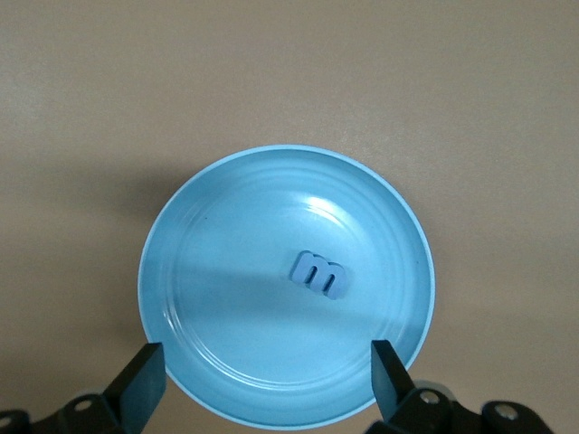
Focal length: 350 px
If I'm looking through this camera, how far away is the surface at [379, 290]?
Answer:
~0.25 meters
How far back from the lens is the surface at [284, 206]?
Answer:
~0.24 meters
How far away does the surface at [277, 400] sit from the point where this was shot?
Answer:
~0.25 meters
Depth to the surface at [559, 349], please.
Answer:
~0.26 meters
The surface at [197, 168] — depth?
Answer:
~0.24 meters
What's the range from the camera to the surface at [382, 135]?
Answer:
~0.24 meters
What's the distance from my viewpoint to the surface at [304, 61]?
Answer:
~0.23 meters
